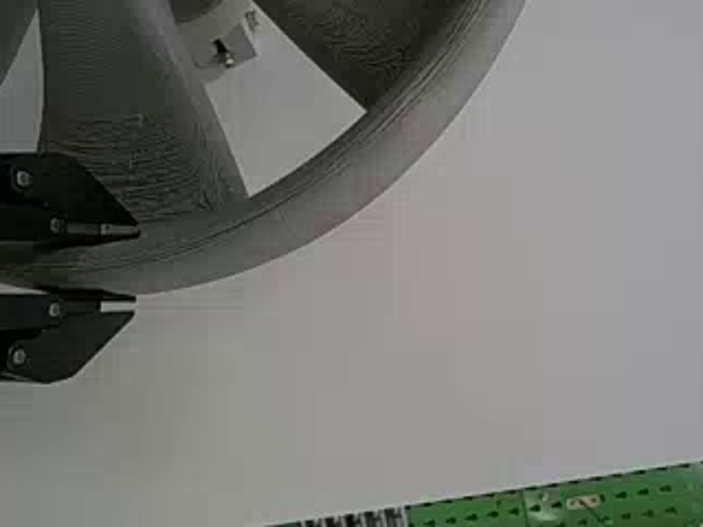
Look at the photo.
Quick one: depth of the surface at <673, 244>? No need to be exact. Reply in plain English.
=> The distance from the camera to the surface at <673, 244> is 275 mm.
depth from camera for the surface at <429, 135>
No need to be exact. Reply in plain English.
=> From the lens, the surface at <429, 135> is about 121 mm away.
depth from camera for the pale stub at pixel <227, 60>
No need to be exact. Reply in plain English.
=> Along the camera's viewing axis, the pale stub at pixel <227, 60> is 280 mm out.
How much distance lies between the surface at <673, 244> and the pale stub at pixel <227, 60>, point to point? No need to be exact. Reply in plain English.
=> distance from the surface at <673, 244> to the pale stub at pixel <227, 60> is roughly 279 mm
